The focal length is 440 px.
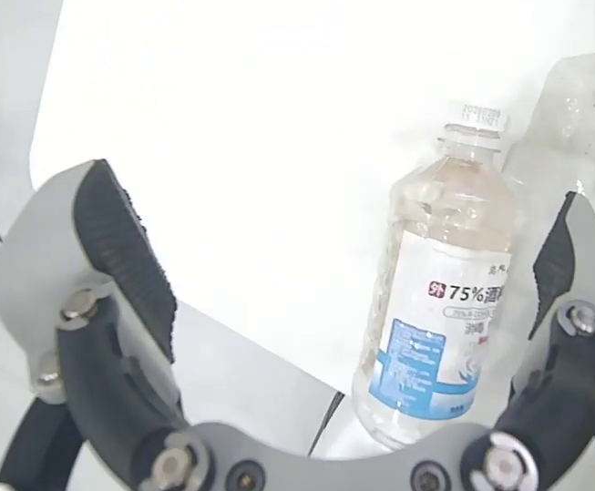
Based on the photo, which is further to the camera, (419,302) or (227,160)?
(227,160)

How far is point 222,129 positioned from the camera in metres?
0.280

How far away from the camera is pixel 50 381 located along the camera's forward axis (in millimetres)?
83

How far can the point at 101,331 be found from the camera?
7.9 centimetres

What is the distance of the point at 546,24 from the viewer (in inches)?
7.75

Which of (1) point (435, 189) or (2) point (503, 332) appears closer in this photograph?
(1) point (435, 189)

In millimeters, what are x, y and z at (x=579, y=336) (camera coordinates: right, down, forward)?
(52, 17, 78)

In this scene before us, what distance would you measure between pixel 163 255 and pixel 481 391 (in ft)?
0.768

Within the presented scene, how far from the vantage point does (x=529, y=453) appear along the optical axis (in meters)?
0.062

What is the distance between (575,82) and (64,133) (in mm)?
340

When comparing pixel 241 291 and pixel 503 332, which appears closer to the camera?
pixel 503 332

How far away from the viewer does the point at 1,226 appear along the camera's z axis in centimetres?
125.3

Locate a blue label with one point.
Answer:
[435,284]

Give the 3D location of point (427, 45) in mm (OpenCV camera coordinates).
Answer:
(71, -109, 220)

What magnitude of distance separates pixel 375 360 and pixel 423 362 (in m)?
0.025

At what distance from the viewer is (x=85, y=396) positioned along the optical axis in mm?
73

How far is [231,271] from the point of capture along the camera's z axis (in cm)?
31.3

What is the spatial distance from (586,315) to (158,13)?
28.8 centimetres
